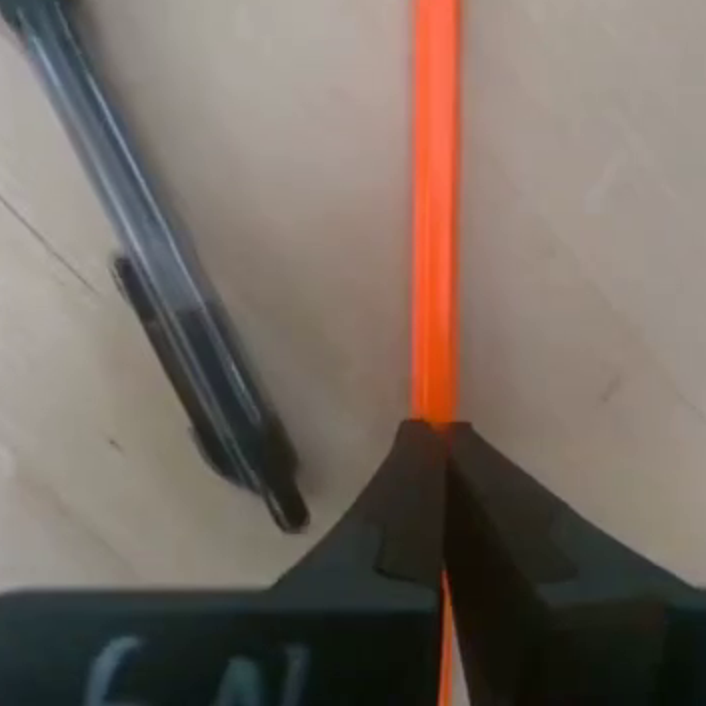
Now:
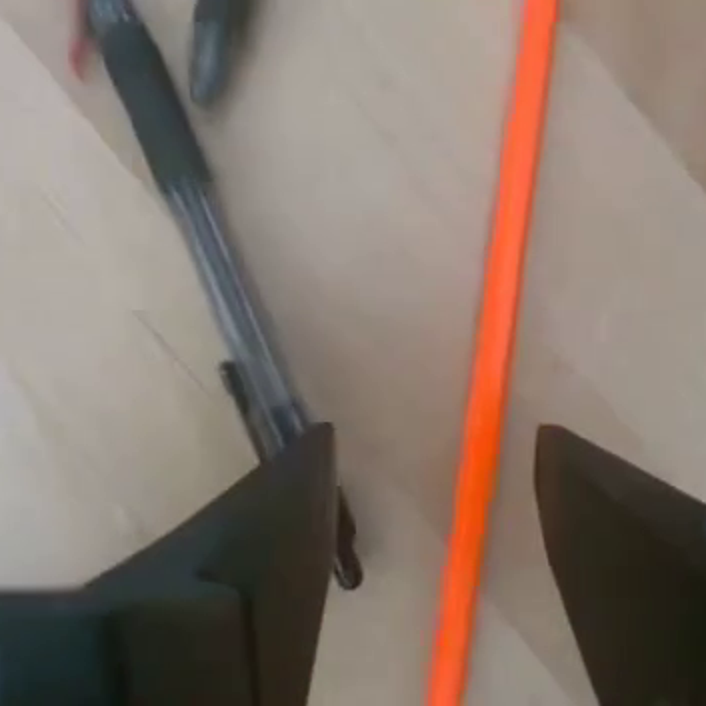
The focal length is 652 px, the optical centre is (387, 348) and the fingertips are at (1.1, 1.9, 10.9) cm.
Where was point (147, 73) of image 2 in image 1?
out of view
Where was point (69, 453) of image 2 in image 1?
out of view
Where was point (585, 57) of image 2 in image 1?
out of view
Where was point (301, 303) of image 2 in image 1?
[211, 167]
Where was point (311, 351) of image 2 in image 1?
[229, 234]
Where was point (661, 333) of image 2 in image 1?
[667, 201]
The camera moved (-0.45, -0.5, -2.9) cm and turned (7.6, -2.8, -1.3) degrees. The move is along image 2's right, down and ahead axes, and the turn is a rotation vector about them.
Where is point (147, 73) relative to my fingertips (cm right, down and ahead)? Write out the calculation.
Match in image 1: out of view, so can't triangulate
Depth by eye ≈ 13.2 cm
Right of the camera = (x − centre x) × depth ÷ focal length = (147 − 387) × 13.2 ÷ 652 = -4.9 cm
Down from the camera = (y − centre y) × depth ÷ focal length = (73 − 348) × 13.2 ÷ 652 = -5.6 cm
From the fingertips = (right, down, depth) − fingertips = (-4.9, -5.6, 13.2) − (1.1, 1.9, 10.9) = (-6.0, -7.5, 2.3) cm
Between the fingers? no
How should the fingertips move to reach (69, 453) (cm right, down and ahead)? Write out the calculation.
Match in image 1: out of view, so can't triangulate
Depth by eye ≈ 13.8 cm
Right of the camera = (x − centre x) × depth ÷ focal length = (69 − 387) × 13.8 ÷ 652 = -6.7 cm
Down from the camera = (y − centre y) × depth ÷ focal length = (453 − 348) × 13.8 ÷ 652 = 2.2 cm
From the fingertips = (right, down, depth) − fingertips = (-6.7, 2.2, 13.8) − (1.1, 1.9, 10.9) = (-7.8, 0.3, 2.9) cm
Between the fingers? no
